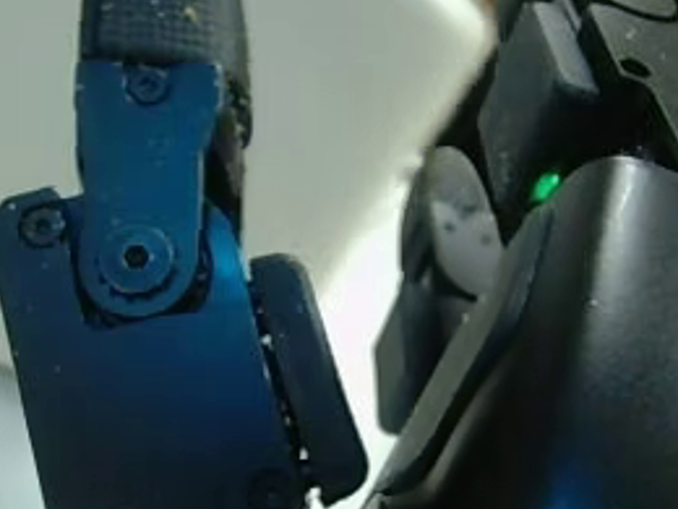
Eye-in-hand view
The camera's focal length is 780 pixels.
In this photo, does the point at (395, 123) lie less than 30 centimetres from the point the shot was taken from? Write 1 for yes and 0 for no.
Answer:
1
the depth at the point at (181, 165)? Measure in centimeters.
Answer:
Its depth is about 7.5 centimetres.
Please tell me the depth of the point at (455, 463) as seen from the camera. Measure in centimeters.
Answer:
Around 6.3 centimetres.
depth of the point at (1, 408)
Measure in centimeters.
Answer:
Depth: 25.2 centimetres.
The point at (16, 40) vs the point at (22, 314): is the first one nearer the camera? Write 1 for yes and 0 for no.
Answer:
0
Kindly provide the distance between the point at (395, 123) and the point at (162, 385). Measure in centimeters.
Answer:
Estimated: 15.0 centimetres.
